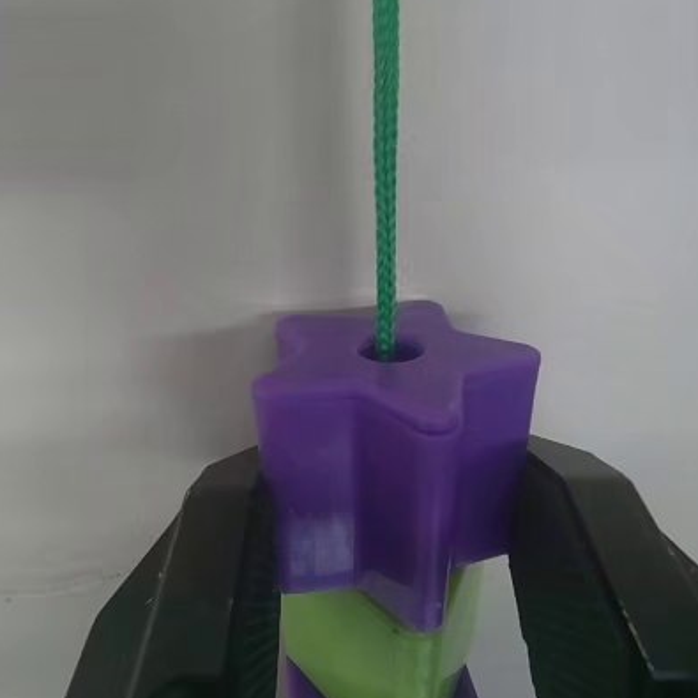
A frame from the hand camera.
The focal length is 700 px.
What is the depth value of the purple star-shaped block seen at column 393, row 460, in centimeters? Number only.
7.7
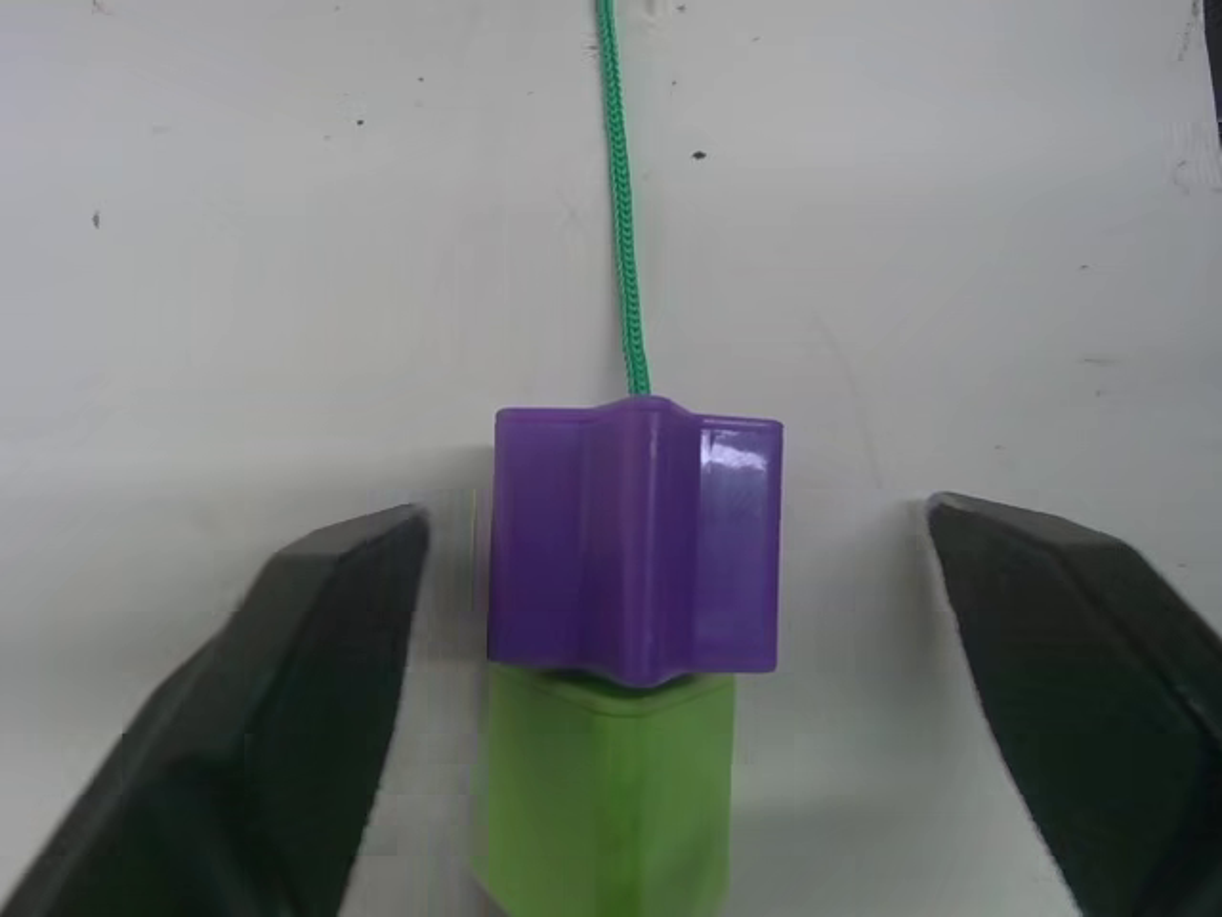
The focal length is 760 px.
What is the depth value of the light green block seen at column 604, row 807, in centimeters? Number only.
8.0
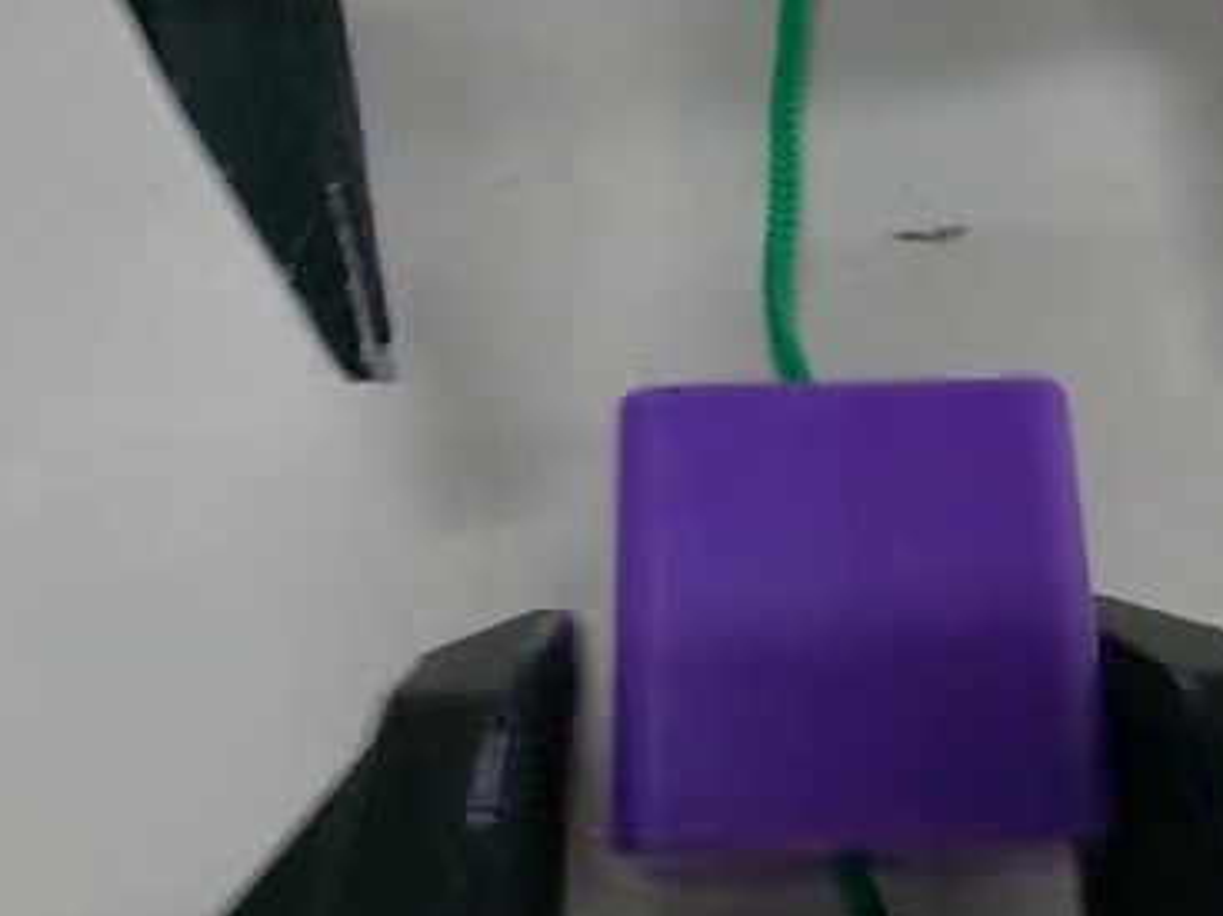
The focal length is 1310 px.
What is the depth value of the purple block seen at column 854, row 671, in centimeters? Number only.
7.6
